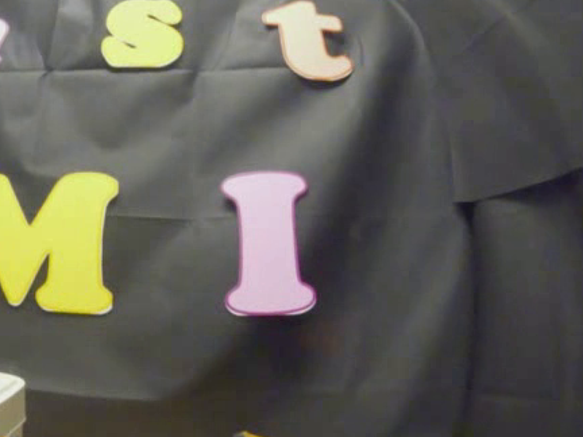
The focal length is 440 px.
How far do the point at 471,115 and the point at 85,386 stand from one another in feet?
3.176

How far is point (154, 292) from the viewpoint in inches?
29.30

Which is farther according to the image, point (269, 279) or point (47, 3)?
point (47, 3)

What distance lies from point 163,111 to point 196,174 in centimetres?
18.2

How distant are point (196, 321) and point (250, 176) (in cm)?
32.7

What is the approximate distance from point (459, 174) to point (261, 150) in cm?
41.7

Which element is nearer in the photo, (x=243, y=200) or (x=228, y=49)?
(x=243, y=200)

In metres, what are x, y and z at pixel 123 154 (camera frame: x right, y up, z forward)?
(-0.332, 0.152, 0.813)

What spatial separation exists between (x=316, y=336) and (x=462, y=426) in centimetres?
40.8

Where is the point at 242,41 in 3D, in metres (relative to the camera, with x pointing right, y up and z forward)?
(-0.083, 0.468, 0.930)

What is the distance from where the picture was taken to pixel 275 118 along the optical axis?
2.874 ft

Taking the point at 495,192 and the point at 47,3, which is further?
the point at 47,3

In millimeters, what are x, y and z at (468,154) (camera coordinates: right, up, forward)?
(377, 148, 826)

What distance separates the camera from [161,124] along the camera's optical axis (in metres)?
0.853

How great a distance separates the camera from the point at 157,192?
2.631 ft

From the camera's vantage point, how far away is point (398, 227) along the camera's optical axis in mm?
838

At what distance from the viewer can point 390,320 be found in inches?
31.44

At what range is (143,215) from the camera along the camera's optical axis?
2.568 feet

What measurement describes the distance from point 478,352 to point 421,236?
0.933 feet

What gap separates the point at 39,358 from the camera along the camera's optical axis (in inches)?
25.89

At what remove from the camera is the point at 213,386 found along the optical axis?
2.351ft
